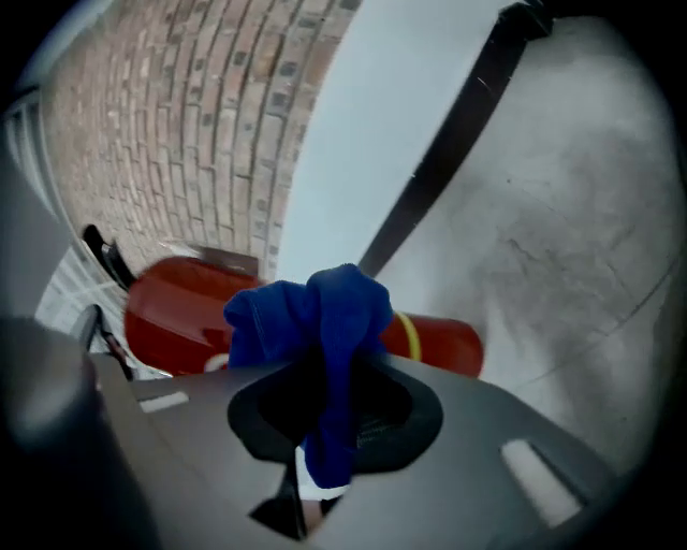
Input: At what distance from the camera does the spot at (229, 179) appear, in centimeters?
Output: Approximately 35.4cm.
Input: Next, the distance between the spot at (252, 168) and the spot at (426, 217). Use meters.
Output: 0.449m
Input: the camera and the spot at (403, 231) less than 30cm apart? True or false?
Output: false
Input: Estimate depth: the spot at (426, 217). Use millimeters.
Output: Its depth is about 362mm.
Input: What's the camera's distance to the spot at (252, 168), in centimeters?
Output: 33.9cm or so.
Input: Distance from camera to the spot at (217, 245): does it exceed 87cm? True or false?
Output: false
